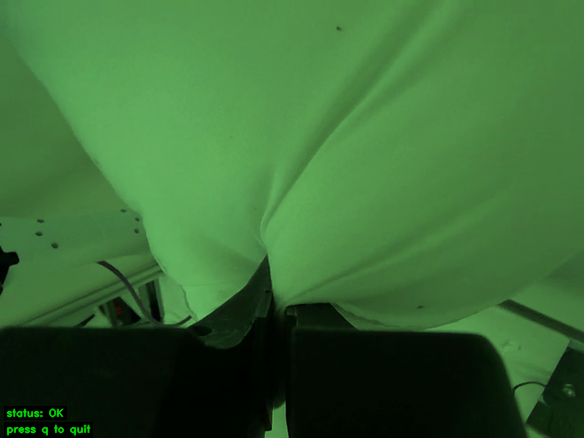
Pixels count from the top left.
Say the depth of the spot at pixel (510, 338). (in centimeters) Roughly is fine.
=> 36
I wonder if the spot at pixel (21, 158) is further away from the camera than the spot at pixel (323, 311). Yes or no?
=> yes
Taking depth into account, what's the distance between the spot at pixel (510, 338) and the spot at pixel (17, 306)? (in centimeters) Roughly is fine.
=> 74
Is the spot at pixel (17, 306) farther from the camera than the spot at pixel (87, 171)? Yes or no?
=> no
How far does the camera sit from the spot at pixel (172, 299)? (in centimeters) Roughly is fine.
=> 88
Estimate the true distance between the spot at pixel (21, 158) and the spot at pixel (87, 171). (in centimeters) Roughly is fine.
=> 11
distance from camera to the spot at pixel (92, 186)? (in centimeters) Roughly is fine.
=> 74
